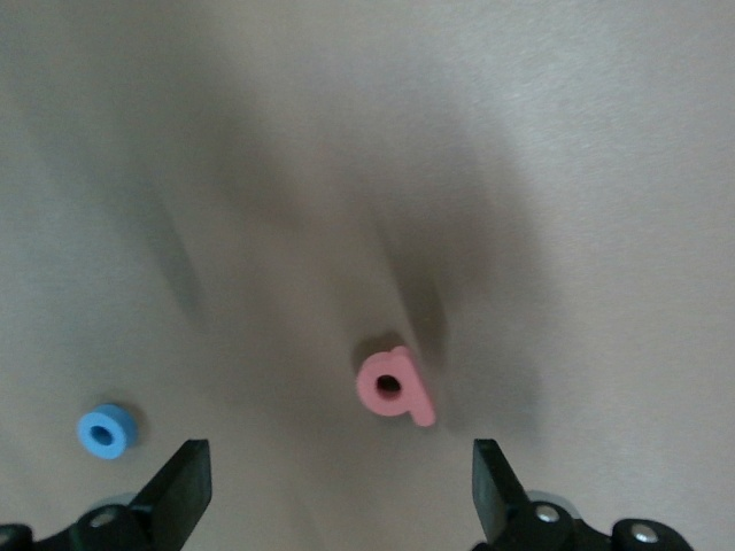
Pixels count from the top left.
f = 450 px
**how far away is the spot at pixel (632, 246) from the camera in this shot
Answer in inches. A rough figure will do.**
6

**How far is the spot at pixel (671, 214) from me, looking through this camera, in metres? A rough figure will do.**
0.15

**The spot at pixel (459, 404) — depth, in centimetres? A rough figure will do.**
18

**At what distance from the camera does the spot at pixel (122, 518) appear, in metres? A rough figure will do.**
0.10

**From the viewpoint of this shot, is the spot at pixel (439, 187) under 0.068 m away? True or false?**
False

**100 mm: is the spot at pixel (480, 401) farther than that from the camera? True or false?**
True

